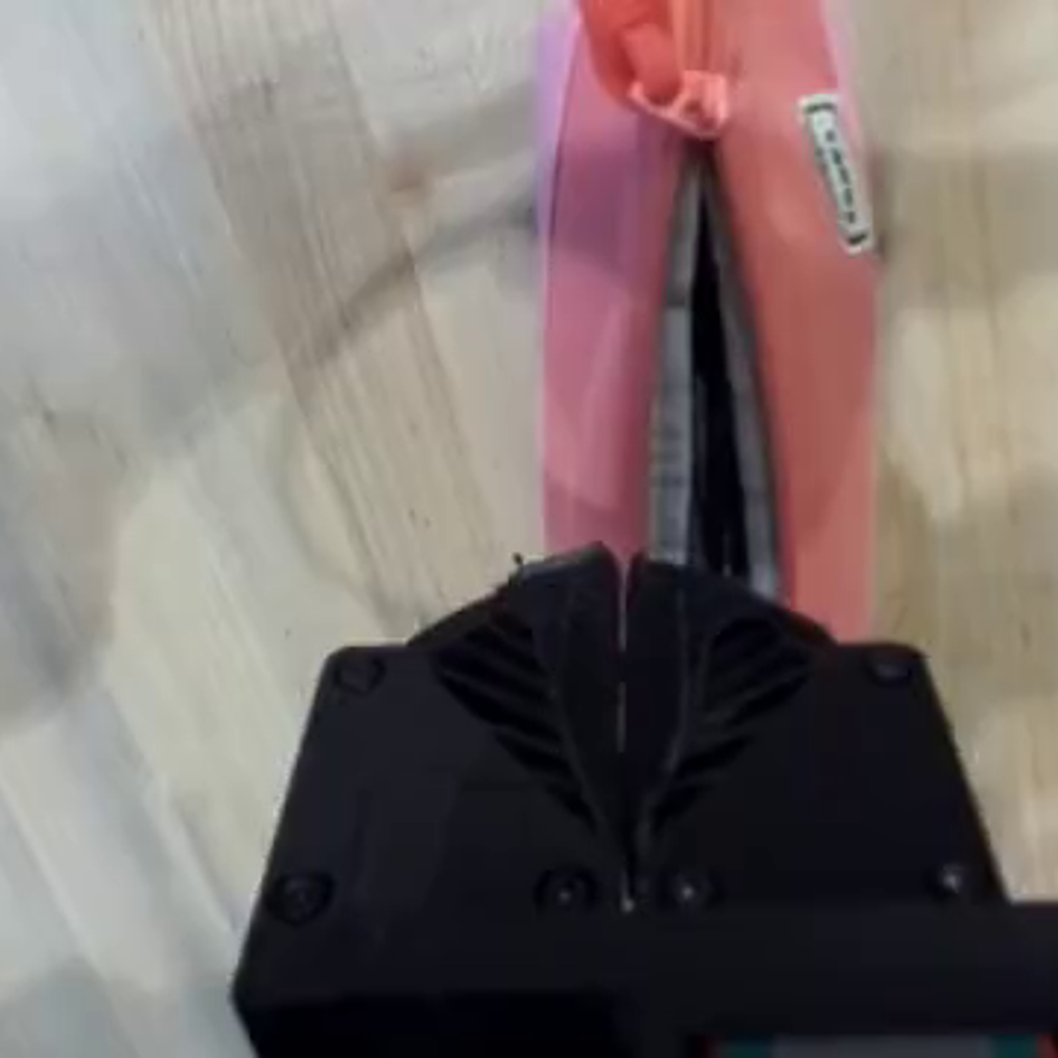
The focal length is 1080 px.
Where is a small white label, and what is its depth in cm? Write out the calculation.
Location: (847, 192)
Edge pixels: (815, 95), (864, 252)
Apparent size = sqrt((864 - 815)**2 + (252 - 95)**2) = 164 px
Actual size ~ 3.7 cm
Distance from the camera = focal length * actual size / apparent size = 1080 * 3.7 / 164 = 24.4 cm
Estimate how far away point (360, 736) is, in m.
0.155
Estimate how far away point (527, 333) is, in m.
0.307
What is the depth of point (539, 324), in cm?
30.6
